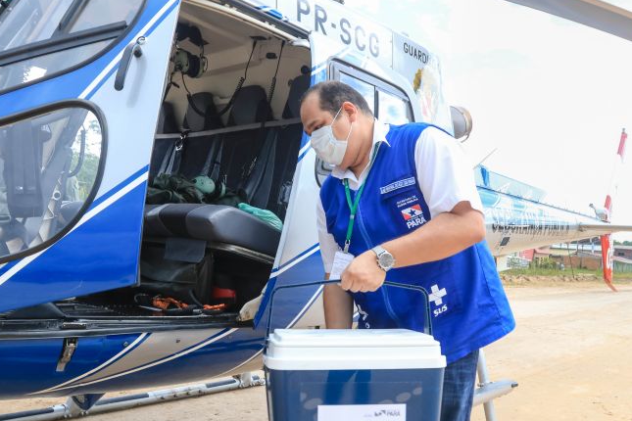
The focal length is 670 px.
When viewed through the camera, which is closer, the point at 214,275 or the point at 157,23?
the point at 157,23

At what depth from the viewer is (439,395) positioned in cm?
160

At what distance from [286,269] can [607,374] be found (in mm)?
5068

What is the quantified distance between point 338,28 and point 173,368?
6.82 ft

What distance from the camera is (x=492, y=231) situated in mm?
5742

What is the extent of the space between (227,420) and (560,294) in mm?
15396

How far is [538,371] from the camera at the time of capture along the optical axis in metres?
6.66

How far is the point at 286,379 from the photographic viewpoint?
4.93ft

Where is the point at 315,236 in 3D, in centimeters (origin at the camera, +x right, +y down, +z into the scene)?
(0, 11, 296)

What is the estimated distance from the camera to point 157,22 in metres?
2.30

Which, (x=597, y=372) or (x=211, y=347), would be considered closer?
(x=211, y=347)

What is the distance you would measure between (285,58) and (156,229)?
1702 mm

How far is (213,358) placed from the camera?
2844 millimetres

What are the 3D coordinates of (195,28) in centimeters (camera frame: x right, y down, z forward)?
(-74, -112, 410)

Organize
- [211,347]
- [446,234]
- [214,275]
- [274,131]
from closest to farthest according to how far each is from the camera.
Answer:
[446,234], [211,347], [214,275], [274,131]

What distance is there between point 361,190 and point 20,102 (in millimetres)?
1075

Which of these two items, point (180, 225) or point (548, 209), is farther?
point (548, 209)

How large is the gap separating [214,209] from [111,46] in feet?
3.04

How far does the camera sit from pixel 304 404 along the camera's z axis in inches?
59.6

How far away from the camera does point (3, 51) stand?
7.07 feet

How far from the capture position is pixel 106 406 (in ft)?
14.6

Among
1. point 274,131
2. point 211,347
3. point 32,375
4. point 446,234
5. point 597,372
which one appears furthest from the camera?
point 597,372

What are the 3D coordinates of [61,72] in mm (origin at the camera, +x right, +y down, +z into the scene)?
(-806, -435, 2104)
